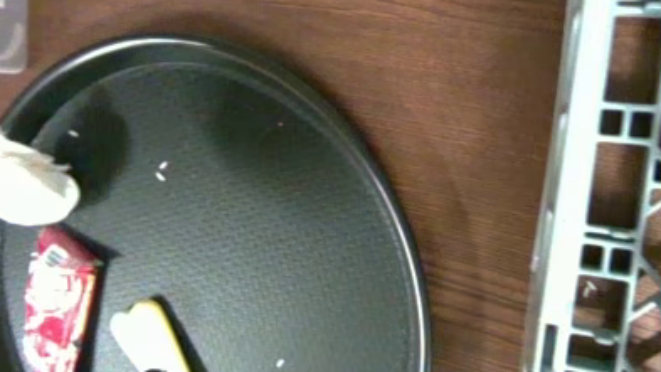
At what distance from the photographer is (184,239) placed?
37.9 cm

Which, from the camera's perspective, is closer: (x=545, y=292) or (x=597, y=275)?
(x=545, y=292)

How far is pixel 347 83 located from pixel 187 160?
0.401 feet

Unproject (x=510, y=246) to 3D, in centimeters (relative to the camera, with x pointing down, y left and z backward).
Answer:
(3.4, -10.0, -29.3)

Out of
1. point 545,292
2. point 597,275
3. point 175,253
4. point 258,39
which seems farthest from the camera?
point 175,253

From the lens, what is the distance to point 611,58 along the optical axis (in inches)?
10.09

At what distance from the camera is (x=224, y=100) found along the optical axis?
0.36 m

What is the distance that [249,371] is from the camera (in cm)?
36.5

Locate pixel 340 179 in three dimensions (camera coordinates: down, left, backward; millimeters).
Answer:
(-4, -7, -328)

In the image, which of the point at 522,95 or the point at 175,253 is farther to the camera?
the point at 175,253

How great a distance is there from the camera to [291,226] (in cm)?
34.5

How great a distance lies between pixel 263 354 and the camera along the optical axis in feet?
1.18

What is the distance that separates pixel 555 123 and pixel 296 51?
0.555ft

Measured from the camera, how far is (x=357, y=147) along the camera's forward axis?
31.1cm

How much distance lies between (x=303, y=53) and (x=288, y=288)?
146 mm

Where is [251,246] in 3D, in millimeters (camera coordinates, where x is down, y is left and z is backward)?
(39, 50, -358)

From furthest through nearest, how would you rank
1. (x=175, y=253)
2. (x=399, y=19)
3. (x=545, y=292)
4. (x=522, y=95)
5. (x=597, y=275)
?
(x=175, y=253)
(x=399, y=19)
(x=522, y=95)
(x=597, y=275)
(x=545, y=292)

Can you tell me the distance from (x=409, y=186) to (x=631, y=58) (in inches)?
5.25

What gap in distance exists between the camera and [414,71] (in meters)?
0.31

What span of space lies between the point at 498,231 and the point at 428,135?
0.220 feet

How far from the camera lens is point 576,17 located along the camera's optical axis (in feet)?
0.67

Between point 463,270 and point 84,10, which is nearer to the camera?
point 463,270

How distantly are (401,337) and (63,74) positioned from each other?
0.28m
